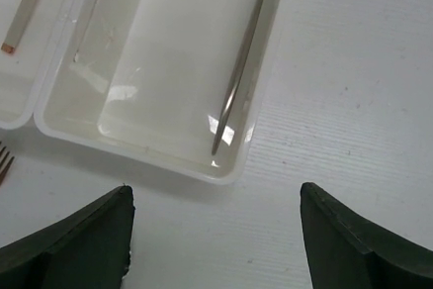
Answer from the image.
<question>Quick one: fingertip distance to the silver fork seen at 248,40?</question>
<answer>Distance from the claw tips to the silver fork seen at 248,40 is estimated at 9.1 in.</answer>
